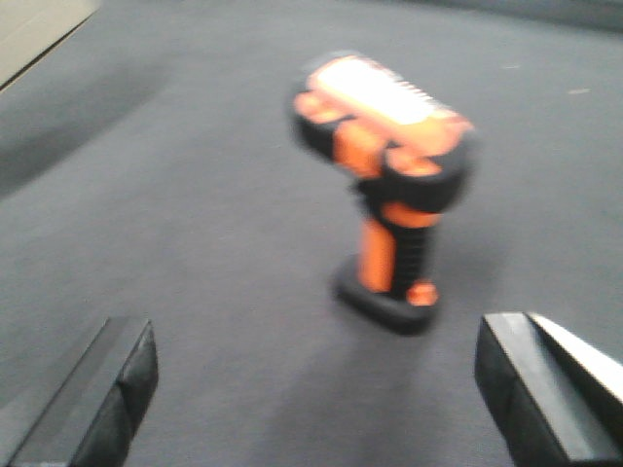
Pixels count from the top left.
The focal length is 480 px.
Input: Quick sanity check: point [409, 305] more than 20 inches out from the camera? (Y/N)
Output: N.
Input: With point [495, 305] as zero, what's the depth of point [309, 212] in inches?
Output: Approximately 3 inches.
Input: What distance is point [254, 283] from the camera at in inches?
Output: Approximately 16 inches.
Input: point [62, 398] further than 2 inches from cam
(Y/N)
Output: Y.
